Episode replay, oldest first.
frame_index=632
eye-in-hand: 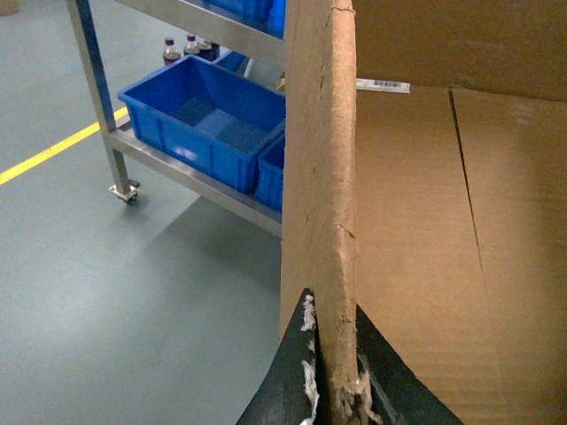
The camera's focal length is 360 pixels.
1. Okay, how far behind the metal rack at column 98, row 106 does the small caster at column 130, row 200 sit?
By about 334 mm.
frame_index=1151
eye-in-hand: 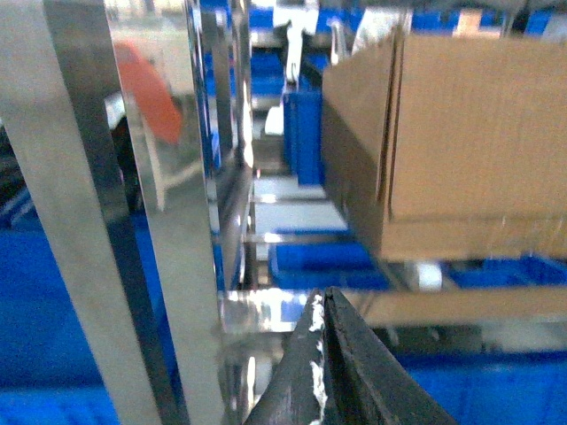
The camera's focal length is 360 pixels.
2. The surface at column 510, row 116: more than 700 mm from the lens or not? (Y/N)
N
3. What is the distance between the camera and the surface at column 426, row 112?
295 mm or so.
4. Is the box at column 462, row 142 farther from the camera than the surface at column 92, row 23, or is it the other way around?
Probably the box at column 462, row 142.
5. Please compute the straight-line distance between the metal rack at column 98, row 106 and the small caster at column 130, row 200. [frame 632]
Close to 431 mm.
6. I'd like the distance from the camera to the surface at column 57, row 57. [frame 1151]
The camera is 173 mm from the surface at column 57, row 57.
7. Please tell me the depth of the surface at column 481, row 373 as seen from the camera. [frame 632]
Maybe 248 mm.
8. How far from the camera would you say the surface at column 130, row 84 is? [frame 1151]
Somewhere near 187 mm.
